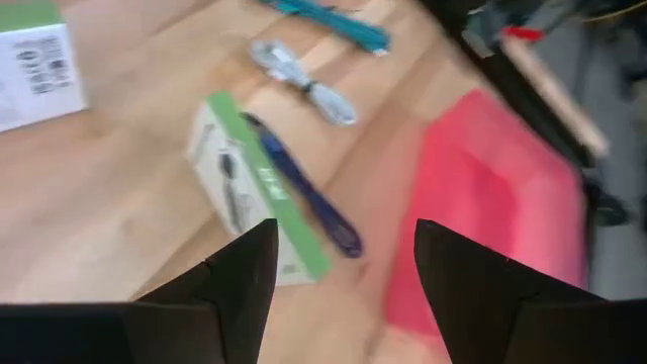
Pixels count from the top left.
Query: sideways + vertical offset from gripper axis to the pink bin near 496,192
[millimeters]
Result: 211 mm right / 104 mm down
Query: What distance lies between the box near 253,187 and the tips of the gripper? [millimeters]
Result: 86 mm
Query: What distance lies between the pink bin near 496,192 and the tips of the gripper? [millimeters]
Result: 376 mm
